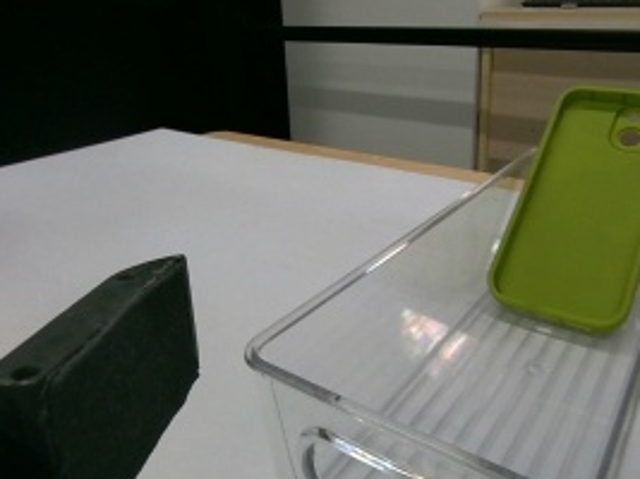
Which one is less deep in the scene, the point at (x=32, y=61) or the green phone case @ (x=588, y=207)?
The green phone case @ (x=588, y=207).
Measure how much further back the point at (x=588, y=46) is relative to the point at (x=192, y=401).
About 29.1 in.
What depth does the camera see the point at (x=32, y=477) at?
About 2.5 in.
